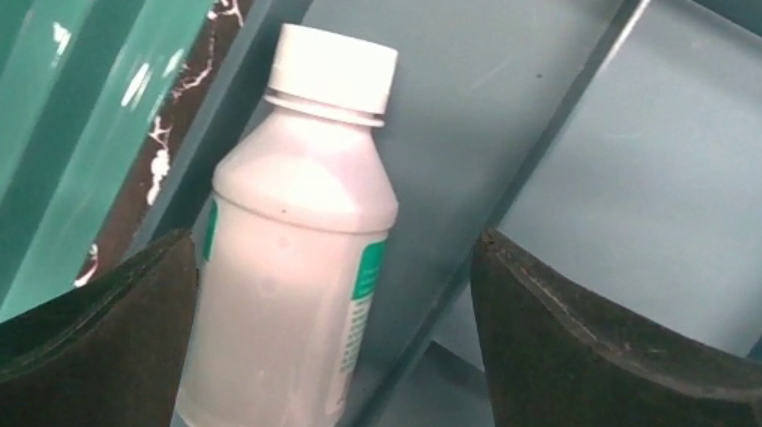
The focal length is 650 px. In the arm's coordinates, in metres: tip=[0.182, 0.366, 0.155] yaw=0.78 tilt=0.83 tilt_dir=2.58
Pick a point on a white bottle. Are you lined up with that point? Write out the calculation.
White bottle: pixel (300, 217)
Spot straight below the gripper: (331, 244)
Offset right in the picture ≈ -0.004 m
Offset up in the picture ≈ 0.007 m
Picture right, in the arm's axes = (cos(yaw), sin(yaw)) = (cos(0.78), sin(0.78)) = (0.711, 0.703)
Picture up, in the arm's axes = (-sin(yaw), cos(yaw)) = (-0.703, 0.711)
Move = offset right · picture right + offset up · picture up = -0.004 · (0.711, 0.703) + 0.007 · (-0.703, 0.711) = (-0.008, 0.002) m
Target = tip + move = (0.182, 0.366) + (-0.008, 0.002) = (0.174, 0.368) m
Length of the move = √((-0.008)² + 0.002²) = 0.008 m
Lined up (within 0.02 m)? 0.008 < 0.02, so yes
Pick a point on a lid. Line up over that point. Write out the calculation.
Lid: pixel (332, 68)
Spot straight below the gripper: (331, 244)
Offset right in the picture ≈ 0.001 m
Offset up in the picture ≈ 0.040 m
Picture right, in the arm's axes = (cos(yaw), sin(yaw)) = (cos(0.78), sin(0.78)) = (0.711, 0.703)
Picture up, in the arm's axes = (-sin(yaw), cos(yaw)) = (-0.703, 0.711)
Move = offset right · picture right + offset up · picture up = 0.001 · (0.711, 0.703) + 0.040 · (-0.703, 0.711) = (-0.027, 0.029) m
Target = tip + move = (0.182, 0.366) + (-0.027, 0.029) = (0.155, 0.395) m
Length of the move = √((-0.027)² + 0.029²) = 0.040 m
Lined up to begin with (within 0.02 m)? 0.040 ≥ 0.02, so no
